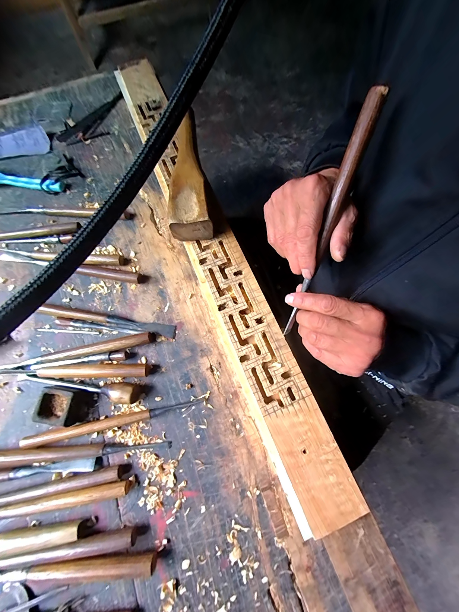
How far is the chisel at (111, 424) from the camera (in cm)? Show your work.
Edges: (18, 445), (205, 398)
True size: about 26.6 cm
Apparent size = sqrt((205 - 18)^2 + (445 - 398)^2) = 193 px
Focal length: about 220 px
Depth = focal length * true size / apparent size = 220 * 26.6 / 193 = 30.3 cm
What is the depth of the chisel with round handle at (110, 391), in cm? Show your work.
Edges: (26, 378), (141, 388)
True size: about 16.4 cm
Apparent size = sqrt((141 - 26)^2 + (388 - 378)^2) = 115 px
Depth = focal length * true size / apparent size = 220 * 16.4 / 115 = 31.4 cm
